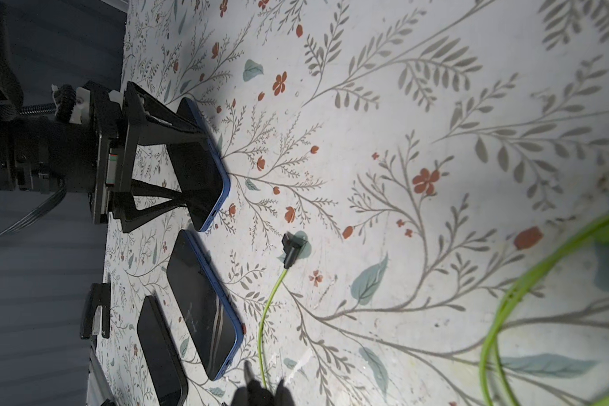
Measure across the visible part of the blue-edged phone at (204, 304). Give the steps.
Actual size ≈ 14.7 cm
Edge pixels: (177, 236), (229, 364)
Apparent size = √((229 - 177)² + (364 - 236)²) = 138 px
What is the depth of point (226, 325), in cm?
26.7
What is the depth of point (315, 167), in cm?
20.6
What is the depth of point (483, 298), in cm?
13.0
